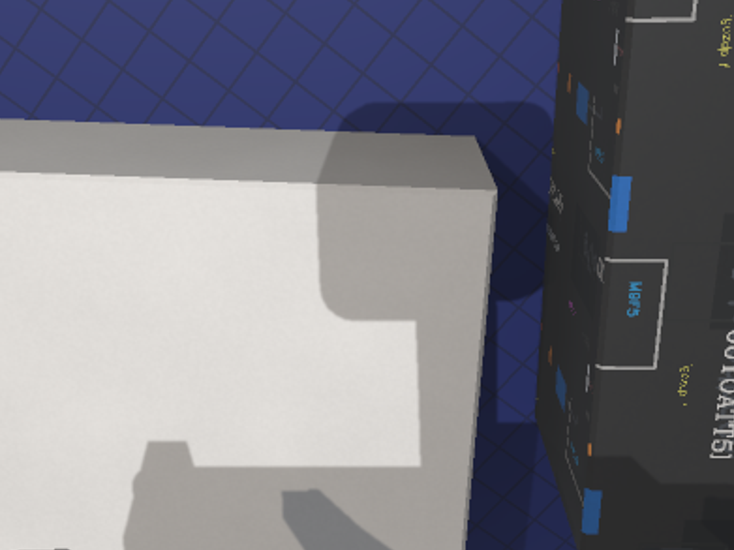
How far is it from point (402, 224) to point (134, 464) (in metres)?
0.063

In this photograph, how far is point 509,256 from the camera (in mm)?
198

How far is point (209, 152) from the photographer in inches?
6.68

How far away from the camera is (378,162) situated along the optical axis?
0.553ft

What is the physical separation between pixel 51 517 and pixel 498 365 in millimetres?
91

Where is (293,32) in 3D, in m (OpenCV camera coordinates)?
(-0.013, -0.044, 0.182)

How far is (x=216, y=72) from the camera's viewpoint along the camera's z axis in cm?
18.5

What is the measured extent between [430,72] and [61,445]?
0.093 m

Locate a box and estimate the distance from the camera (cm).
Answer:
[107,353], 16.5 cm

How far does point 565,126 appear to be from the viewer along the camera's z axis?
176mm

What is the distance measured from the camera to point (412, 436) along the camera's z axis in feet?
0.560

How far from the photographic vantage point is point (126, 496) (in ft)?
0.574

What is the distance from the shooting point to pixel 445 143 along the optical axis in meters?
0.182

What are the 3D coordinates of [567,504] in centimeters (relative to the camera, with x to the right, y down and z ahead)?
(3.5, 3.9, 17.6)
